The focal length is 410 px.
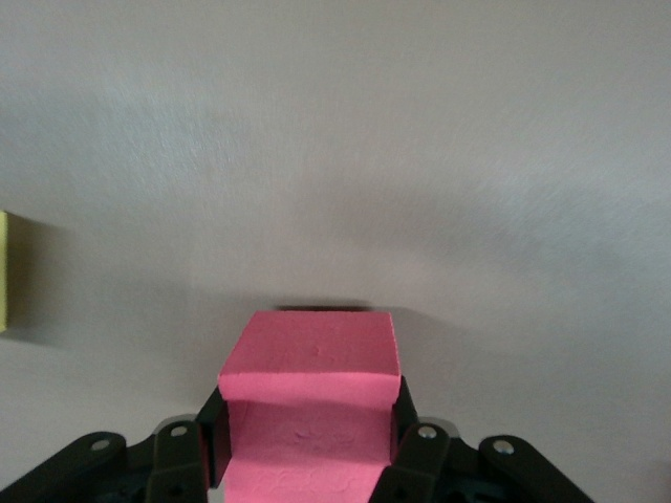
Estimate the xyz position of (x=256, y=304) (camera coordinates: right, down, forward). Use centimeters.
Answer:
(-4.1, 2.4, 20.3)

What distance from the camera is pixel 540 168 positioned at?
18.8 centimetres

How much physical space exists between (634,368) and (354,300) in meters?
0.15

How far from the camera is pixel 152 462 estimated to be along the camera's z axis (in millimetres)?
106

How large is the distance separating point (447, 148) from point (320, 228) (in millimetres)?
70

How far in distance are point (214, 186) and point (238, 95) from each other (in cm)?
4.3

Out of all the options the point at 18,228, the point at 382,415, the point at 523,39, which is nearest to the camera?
the point at 382,415

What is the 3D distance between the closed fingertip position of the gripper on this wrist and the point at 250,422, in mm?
32

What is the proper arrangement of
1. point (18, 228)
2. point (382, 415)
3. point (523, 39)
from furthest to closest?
point (18, 228) → point (523, 39) → point (382, 415)

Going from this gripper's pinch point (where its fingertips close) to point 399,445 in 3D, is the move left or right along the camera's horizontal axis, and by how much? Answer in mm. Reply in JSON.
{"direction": "right", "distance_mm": 27}

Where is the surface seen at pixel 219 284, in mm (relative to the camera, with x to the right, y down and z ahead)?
(-59, 14, 202)

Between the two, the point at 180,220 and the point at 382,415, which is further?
the point at 180,220

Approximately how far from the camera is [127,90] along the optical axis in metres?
0.19

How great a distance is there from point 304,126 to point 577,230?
138mm

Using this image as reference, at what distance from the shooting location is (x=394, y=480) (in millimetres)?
88

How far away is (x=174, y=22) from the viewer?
18.0cm

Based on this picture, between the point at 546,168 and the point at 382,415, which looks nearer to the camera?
the point at 382,415

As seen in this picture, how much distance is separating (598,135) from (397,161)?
0.09 meters

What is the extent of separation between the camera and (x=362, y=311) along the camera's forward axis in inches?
7.96

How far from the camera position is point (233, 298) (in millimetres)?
203

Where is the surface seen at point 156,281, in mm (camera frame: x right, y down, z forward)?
(-91, 13, 202)

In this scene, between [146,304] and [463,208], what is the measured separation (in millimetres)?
164

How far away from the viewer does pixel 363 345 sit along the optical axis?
6.07 inches

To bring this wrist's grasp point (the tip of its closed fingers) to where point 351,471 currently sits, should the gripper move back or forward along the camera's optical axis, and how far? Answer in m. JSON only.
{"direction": "back", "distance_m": 0.020}

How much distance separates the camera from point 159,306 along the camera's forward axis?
205 millimetres

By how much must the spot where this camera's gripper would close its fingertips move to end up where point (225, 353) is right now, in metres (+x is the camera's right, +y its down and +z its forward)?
(-0.048, -0.012, 0.044)

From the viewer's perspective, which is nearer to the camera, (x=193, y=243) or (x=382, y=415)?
(x=382, y=415)
